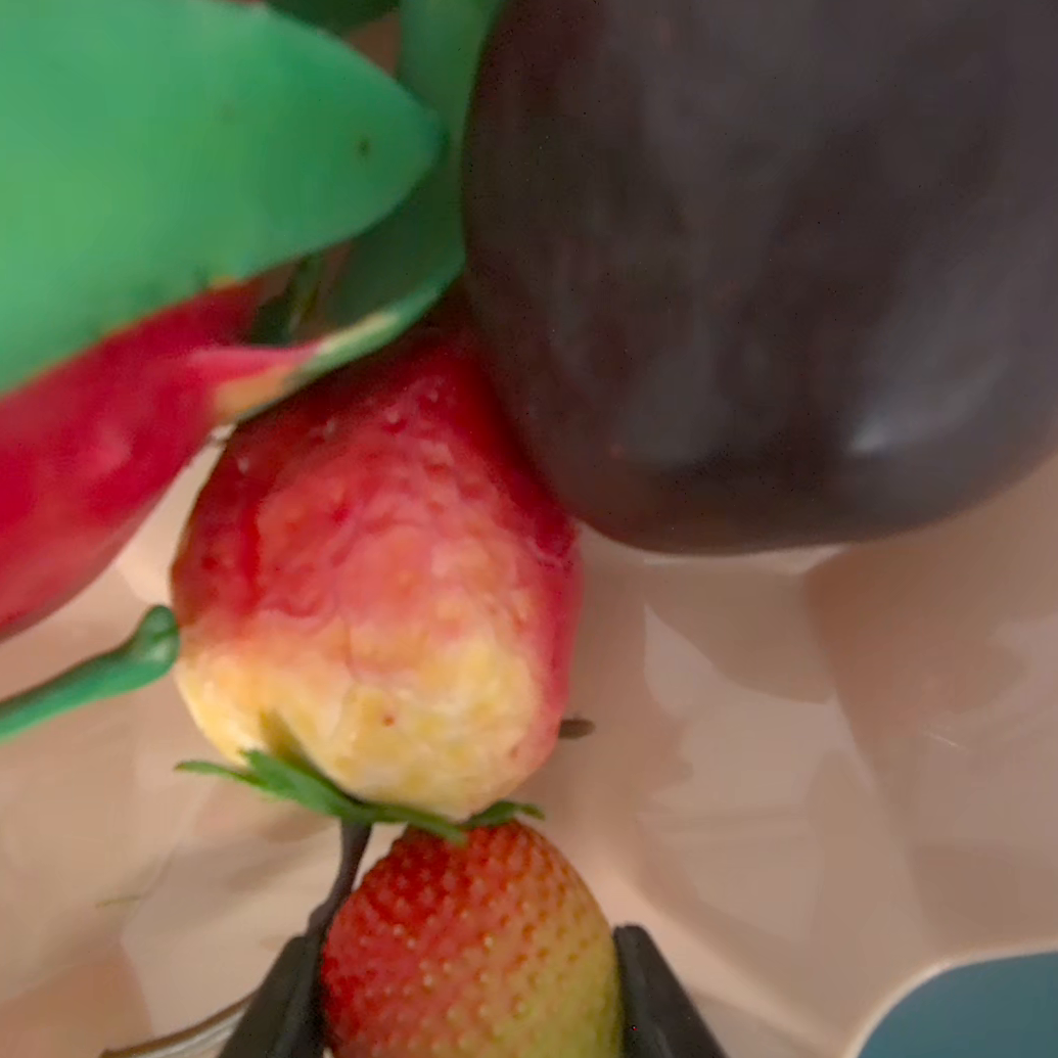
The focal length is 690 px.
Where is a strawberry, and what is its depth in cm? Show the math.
Position in the image: (470, 1031)
Opposite edges: (325, 1009), (619, 994)
Apparent size = sqrt((619 - 325)^2 + (1009 - 994)^2) = 294 px
Actual size: about 3.6 cm
Depth = focal length * actual size / apparent size = 690 * 3.6 / 294 = 8.4 cm
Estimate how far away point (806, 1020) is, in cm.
9.0
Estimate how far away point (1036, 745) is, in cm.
8.0
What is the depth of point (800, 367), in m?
0.055
